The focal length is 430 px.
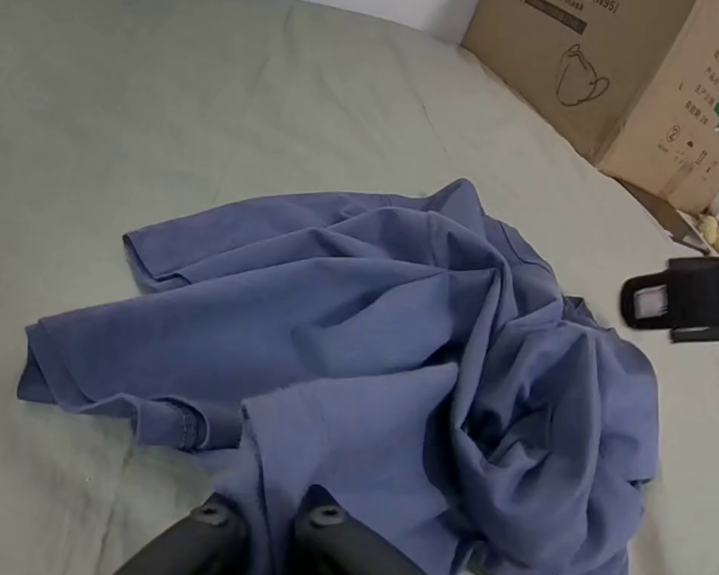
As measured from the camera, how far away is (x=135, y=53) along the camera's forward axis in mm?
418

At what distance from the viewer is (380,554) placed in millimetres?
73

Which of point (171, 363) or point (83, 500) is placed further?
point (171, 363)

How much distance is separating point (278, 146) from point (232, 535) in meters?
0.335

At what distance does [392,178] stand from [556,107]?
623 mm

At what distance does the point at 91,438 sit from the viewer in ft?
0.501

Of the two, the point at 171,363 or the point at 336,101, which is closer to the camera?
the point at 171,363

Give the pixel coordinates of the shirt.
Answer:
(371, 371)

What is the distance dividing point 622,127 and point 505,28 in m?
0.439

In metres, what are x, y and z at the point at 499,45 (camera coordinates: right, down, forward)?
(0.369, -0.593, 0.931)

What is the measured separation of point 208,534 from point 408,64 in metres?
0.765

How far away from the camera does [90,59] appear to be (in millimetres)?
382

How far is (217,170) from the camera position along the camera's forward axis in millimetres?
309

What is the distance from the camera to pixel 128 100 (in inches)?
13.37

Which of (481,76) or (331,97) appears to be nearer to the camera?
(331,97)

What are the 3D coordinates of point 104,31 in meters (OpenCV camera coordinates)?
(-0.334, -0.366, 0.449)

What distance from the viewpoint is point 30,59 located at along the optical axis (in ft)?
1.152

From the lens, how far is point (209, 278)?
228mm
